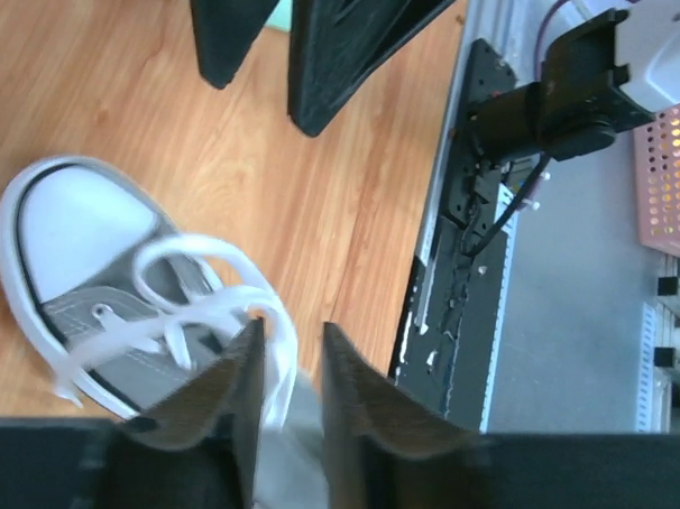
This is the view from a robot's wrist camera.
To grasp the shoe, the jaws have to slide left.
